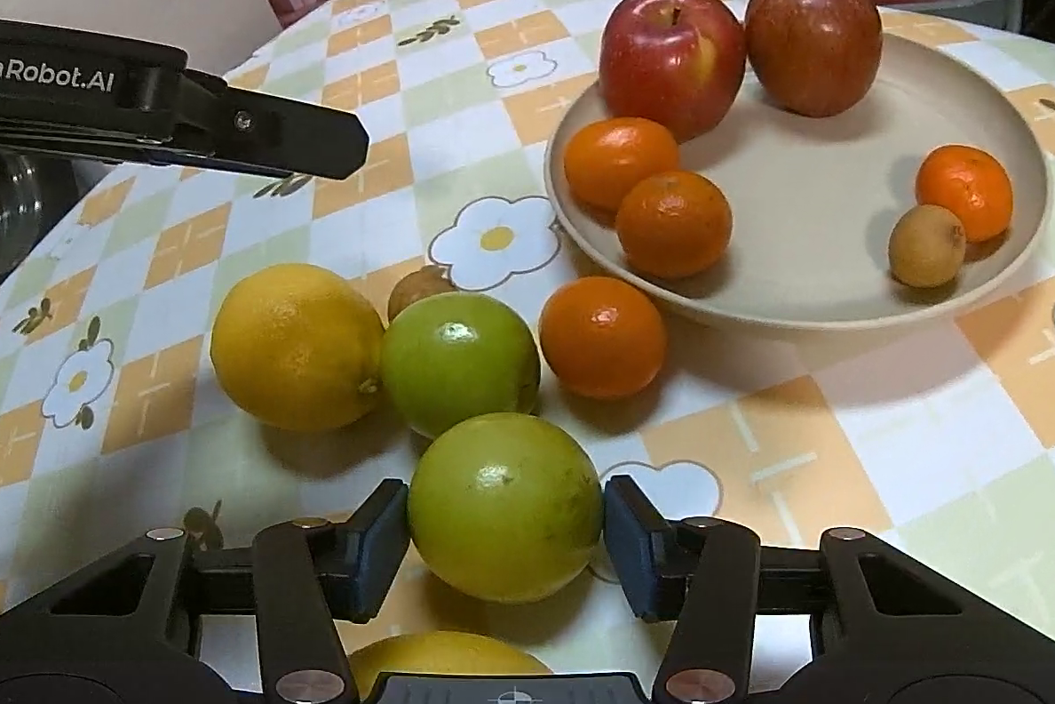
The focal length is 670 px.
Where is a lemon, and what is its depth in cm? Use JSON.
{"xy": [297, 339], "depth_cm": 19.4}
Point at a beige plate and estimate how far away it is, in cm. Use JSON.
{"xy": [815, 195], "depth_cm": 22.8}
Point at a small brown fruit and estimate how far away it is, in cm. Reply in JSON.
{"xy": [929, 239], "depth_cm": 17.2}
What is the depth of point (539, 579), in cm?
12.8
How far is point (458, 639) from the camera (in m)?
0.118
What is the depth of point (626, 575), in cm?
11.2
